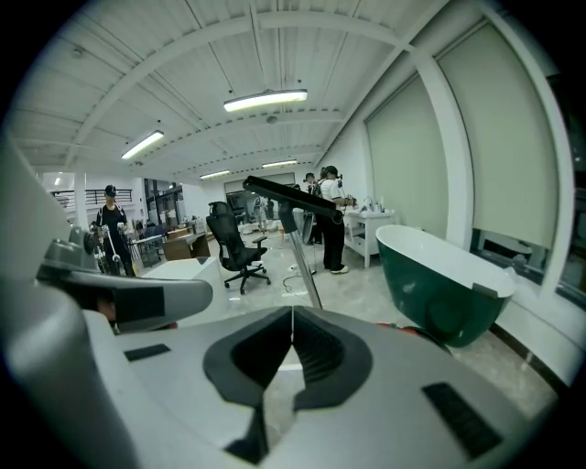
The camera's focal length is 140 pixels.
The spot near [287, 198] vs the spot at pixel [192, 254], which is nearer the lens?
spot near [287, 198]
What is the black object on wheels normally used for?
It is an office chair, normally used for sitting at a desk.
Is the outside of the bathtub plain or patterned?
The outside of the bathtub is a plain, solid green.
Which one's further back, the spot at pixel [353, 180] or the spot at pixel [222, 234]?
spot at pixel [353, 180]
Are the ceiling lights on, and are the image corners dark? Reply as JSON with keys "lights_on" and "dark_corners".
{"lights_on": true, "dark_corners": true}
